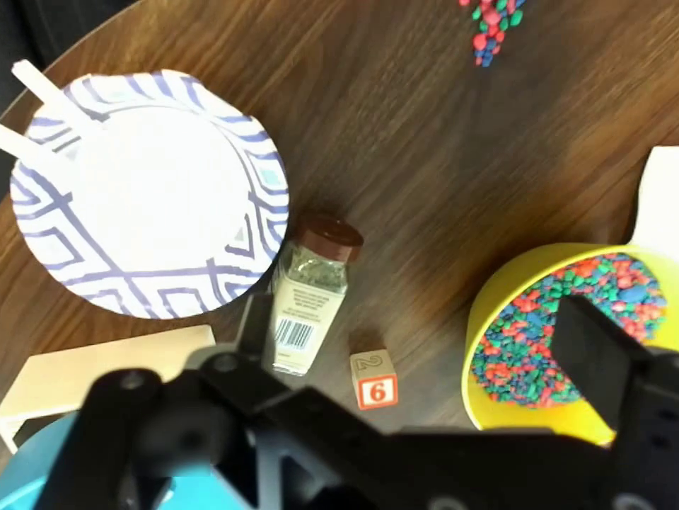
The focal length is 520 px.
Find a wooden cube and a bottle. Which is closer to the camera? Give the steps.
Wooden cube: at (373, 372), depth ~ 38.9 cm
Bottle: at (310, 282), depth ~ 32.6 cm
Depths: 32.6 < 38.9
Answer: bottle
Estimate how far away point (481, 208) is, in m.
0.363
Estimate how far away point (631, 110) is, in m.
0.342
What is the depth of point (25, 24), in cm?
114.3
